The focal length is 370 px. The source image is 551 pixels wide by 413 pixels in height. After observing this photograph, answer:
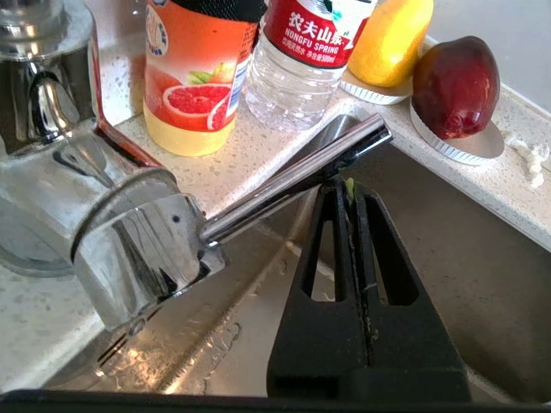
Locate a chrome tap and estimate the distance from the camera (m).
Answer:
(116,241), 0.126 m

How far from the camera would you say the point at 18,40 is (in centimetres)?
11.4

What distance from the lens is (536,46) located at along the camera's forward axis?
0.354m

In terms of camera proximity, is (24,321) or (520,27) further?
(520,27)

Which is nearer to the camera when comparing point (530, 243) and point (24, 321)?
point (24, 321)

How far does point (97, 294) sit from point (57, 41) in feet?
0.262

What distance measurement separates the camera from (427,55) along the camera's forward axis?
1.138 ft

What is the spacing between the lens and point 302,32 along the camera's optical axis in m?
0.236

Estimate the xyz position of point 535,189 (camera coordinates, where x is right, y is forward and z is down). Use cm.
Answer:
(26.8, 35.5, -1.8)

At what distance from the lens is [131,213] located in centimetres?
12.9

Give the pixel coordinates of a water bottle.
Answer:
(299, 63)

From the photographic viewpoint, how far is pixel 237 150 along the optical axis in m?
0.275

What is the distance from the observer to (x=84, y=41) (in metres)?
0.124

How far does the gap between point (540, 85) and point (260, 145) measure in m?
0.321

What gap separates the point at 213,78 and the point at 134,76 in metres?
0.065

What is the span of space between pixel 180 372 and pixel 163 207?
319mm

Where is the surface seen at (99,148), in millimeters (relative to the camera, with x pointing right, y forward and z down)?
(-63, 140, -21)

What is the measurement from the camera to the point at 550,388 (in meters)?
0.416

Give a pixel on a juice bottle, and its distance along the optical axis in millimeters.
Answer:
(194, 74), 207 millimeters
